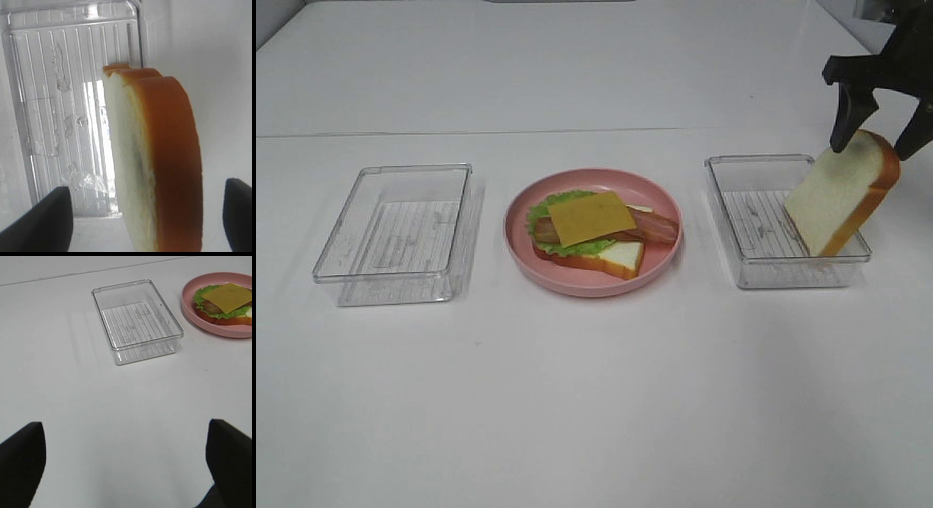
Query: Would you say the bread slice at pixel 154,172 is less than 0.7 cm from the gripper's fingertips?
a. Yes
b. No
Result: b. No
